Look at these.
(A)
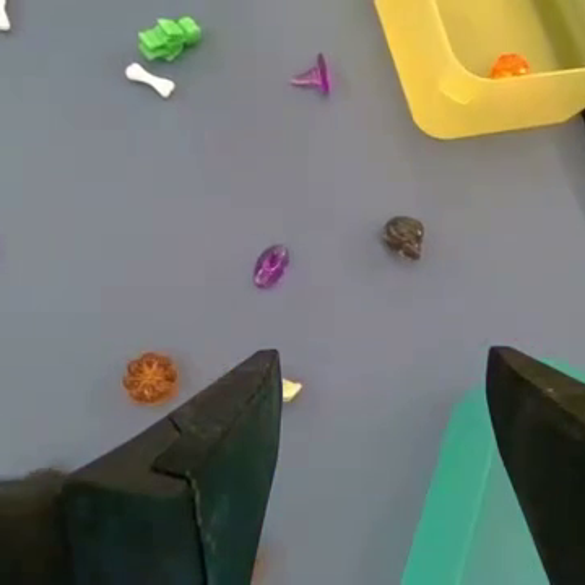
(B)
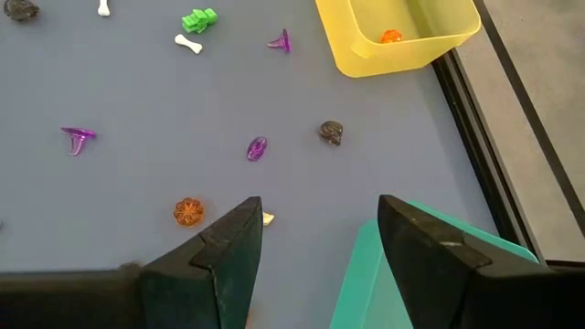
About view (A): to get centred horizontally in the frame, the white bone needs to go right.
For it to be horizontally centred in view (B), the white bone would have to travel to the right.
